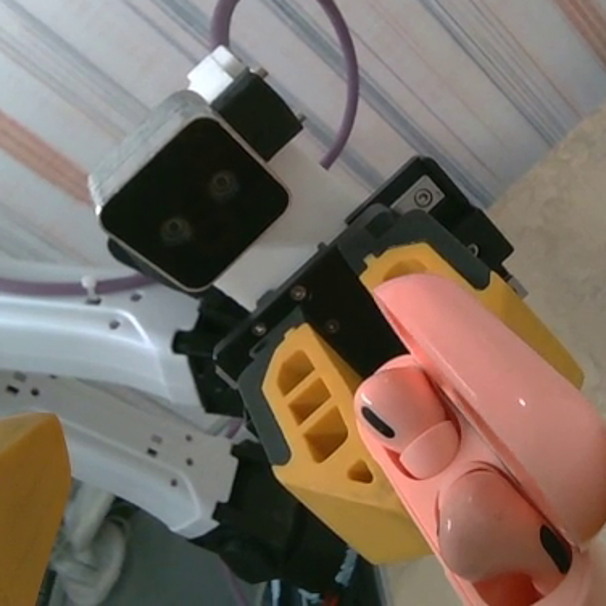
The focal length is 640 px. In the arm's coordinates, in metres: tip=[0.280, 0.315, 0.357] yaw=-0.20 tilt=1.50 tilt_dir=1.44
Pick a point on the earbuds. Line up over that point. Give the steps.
Earbuds: pixel (408, 431)
Where the gripper would land: (436, 513)
Offset right in the picture ≈ 0.000 m
Offset up in the picture ≈ 0.013 m
Picture right, in the arm's axes = (cos(yaw), sin(yaw)) = (cos(-0.20), sin(-0.20)) = (0.980, -0.199)
Picture up, in the arm's axes = (-sin(yaw), cos(yaw)) = (0.199, 0.980)
Move = offset right × picture right + offset up × picture up = 0.000 × (0.980, -0.199) + 0.013 × (0.199, 0.980) = (0.003, 0.013) m
Goal = tip + move = (0.280, 0.315) + (0.003, 0.013) = (0.283, 0.328) m
Distance to move = √(0.003² + 0.013²) = 0.013 m
Lined up already (within 0.02 m)? 0.013 < 0.02, so yes
